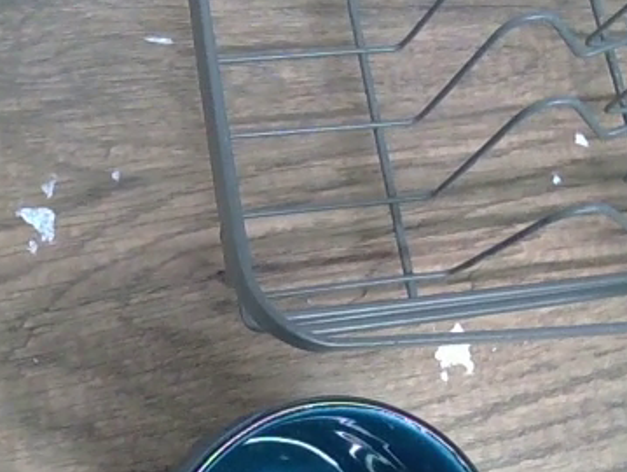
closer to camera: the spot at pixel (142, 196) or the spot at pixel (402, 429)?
the spot at pixel (402, 429)
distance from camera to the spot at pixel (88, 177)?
roughly 24.9 centimetres
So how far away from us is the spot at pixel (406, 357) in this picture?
roughly 26.2 centimetres
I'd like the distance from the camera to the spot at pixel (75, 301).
roughly 23.5 centimetres
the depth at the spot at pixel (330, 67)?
roughly 28.9 centimetres
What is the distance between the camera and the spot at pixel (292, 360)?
roughly 25.0 centimetres
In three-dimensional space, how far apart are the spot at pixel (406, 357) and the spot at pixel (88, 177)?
roughly 13.7 centimetres
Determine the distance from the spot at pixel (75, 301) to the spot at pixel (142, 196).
roughly 4.6 centimetres
